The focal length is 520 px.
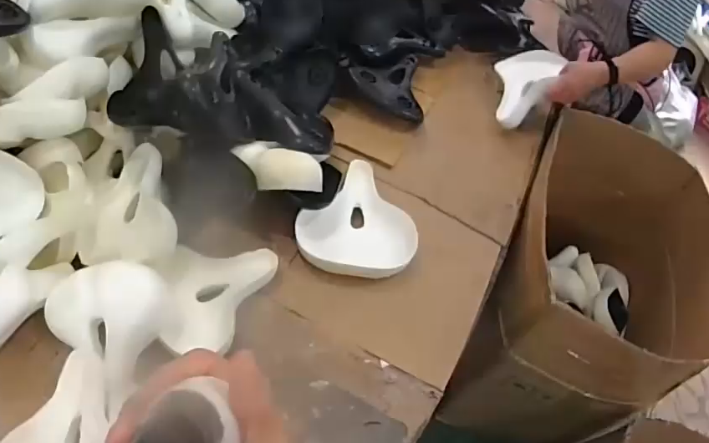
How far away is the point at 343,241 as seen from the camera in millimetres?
963

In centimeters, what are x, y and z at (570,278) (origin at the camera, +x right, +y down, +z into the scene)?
(67.0, 14.8, 146.9)

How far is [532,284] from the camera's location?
3.344 ft

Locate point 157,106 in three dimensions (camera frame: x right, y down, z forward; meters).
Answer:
(-0.391, -0.246, 0.984)

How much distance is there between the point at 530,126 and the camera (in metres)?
1.293

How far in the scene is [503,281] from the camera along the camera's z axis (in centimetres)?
110.6

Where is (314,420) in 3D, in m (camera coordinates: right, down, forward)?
(-0.054, 0.318, 0.786)

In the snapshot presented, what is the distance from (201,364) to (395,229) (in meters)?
0.763

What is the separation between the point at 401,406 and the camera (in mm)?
829

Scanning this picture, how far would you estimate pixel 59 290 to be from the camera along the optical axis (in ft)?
2.390

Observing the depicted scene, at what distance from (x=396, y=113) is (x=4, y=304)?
96.9 cm

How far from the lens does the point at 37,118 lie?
729 millimetres

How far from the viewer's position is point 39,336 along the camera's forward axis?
717 mm

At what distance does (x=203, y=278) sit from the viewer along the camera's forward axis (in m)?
0.846
